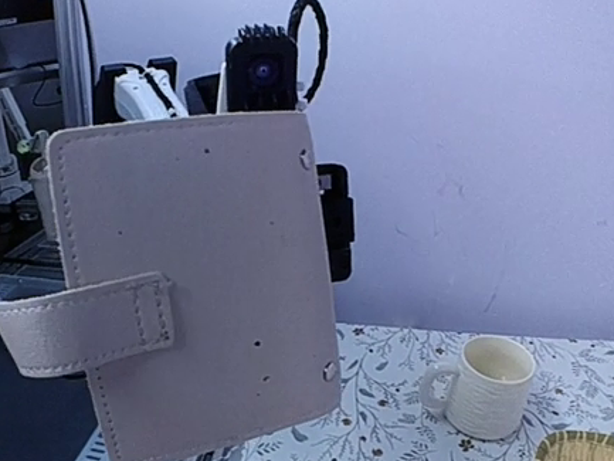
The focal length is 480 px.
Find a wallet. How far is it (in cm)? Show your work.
Location: (194, 315)
Edges: (135, 122), (178, 459)
Size in the image = √((178 - 135)² + (459 - 122)²) = 340 px
Physical size ≈ 11.1 cm
Distance from the camera = focal length · physical size / size in the image = 480 · 11.1 / 340 = 15.7 cm
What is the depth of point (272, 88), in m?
0.232
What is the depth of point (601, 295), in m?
0.659
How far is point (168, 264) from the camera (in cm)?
14.9
